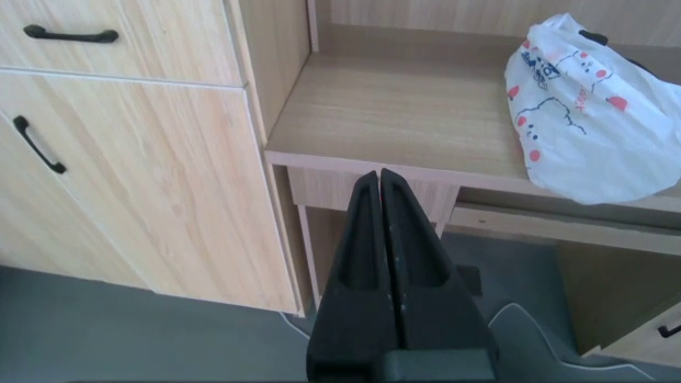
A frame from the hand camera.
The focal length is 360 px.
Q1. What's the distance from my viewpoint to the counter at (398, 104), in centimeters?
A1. Looks like 61.2 centimeters.

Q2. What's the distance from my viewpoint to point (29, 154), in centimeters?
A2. Looks like 62.8 centimeters.

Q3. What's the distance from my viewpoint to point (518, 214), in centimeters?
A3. Looks like 57.6 centimeters.

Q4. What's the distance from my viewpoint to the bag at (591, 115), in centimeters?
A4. Looks like 44.6 centimeters.

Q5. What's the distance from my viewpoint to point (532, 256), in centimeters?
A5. Looks like 109.6 centimeters.

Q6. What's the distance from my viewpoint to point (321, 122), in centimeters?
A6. Looks like 58.2 centimeters.

